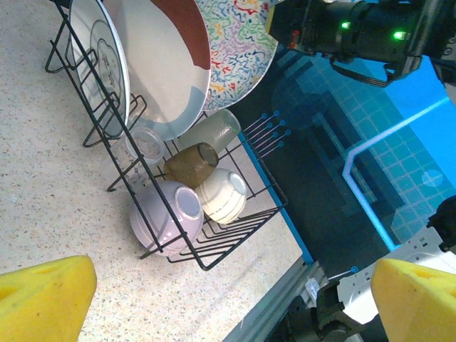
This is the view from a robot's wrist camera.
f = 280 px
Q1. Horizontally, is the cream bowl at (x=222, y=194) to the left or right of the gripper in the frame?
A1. left

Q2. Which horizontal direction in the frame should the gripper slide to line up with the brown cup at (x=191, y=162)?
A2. left

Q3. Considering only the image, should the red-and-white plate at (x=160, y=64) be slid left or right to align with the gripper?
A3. right

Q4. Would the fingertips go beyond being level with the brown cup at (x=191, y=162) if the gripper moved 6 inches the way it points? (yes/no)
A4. no

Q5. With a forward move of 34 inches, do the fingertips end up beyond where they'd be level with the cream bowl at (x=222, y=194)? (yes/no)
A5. yes

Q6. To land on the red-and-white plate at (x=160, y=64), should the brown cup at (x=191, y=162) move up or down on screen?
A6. up

